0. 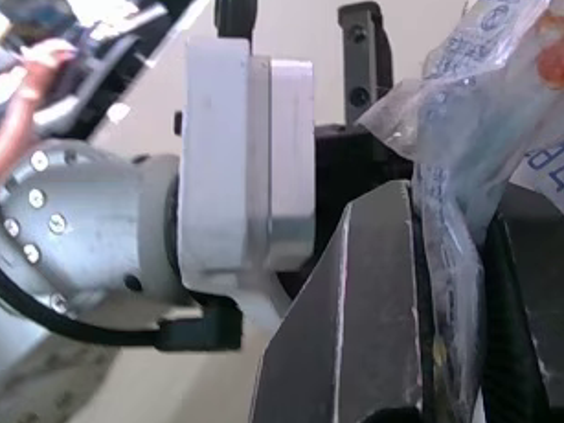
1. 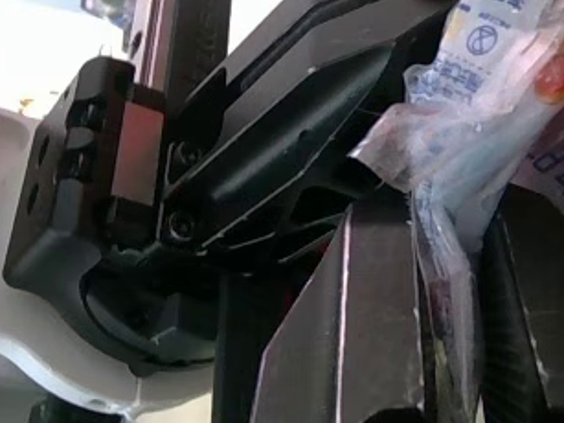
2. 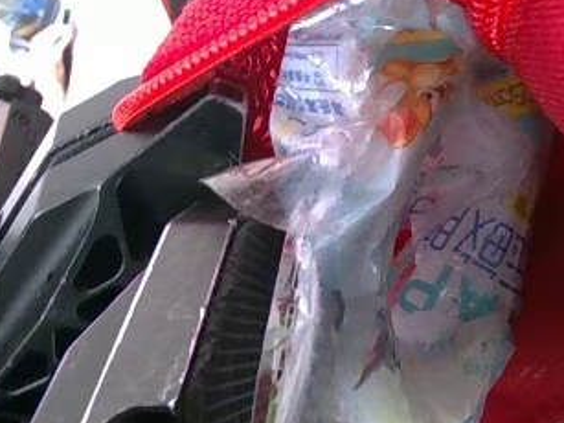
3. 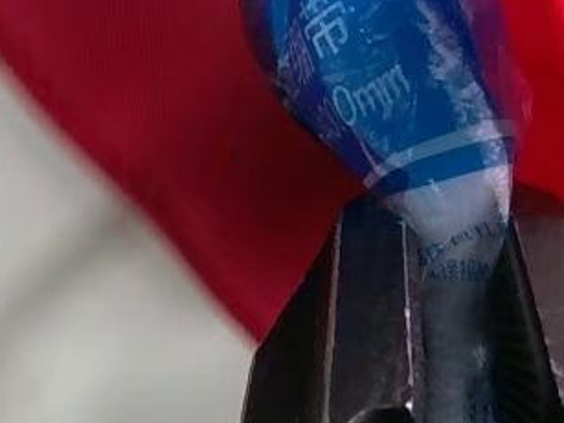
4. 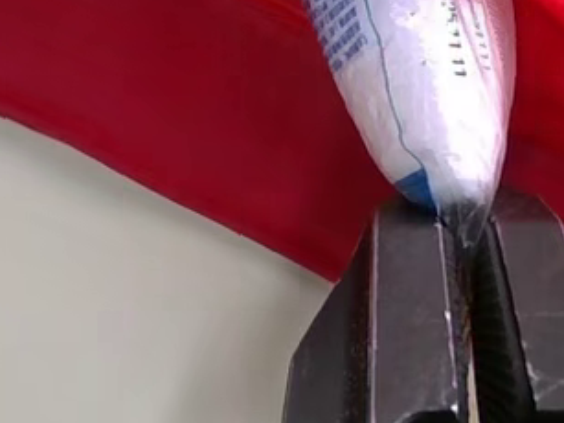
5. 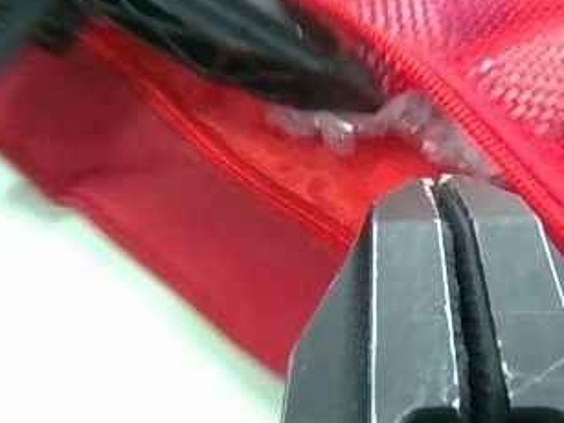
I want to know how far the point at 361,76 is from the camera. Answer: Roughly 6.0 inches.
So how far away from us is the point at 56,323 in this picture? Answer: Roughly 5.9 inches.
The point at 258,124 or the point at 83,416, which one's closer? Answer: The point at 83,416.
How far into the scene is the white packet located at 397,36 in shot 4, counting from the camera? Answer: Roughly 3.2 inches.
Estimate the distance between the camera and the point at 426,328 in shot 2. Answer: Roughly 3.7 inches.
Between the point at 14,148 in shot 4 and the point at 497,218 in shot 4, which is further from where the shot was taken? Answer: The point at 14,148 in shot 4.
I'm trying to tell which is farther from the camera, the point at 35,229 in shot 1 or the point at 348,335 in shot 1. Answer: The point at 35,229 in shot 1.
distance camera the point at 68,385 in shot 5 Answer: Roughly 5.6 inches.
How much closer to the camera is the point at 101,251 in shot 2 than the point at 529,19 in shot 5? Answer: 3.6 inches.
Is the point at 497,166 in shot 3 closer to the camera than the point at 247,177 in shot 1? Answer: Yes.
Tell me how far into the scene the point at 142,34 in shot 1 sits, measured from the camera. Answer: Roughly 5.5 inches.
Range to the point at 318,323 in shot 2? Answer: Roughly 3.1 inches.
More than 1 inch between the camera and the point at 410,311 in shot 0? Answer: Yes.
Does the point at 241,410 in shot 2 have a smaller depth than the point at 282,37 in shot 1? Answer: Yes.
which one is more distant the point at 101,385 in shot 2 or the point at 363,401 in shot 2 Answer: The point at 363,401 in shot 2.
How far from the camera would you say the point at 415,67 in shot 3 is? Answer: Roughly 2.8 inches.
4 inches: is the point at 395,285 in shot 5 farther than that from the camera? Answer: No.
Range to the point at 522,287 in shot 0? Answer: Roughly 2.6 inches.
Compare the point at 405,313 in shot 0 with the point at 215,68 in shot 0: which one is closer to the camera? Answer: The point at 405,313 in shot 0.
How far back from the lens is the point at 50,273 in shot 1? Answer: Roughly 4.7 inches.
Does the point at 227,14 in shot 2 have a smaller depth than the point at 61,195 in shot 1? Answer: Yes.
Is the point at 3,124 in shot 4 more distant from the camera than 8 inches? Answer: No.
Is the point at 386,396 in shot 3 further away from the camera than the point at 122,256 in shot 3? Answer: No.
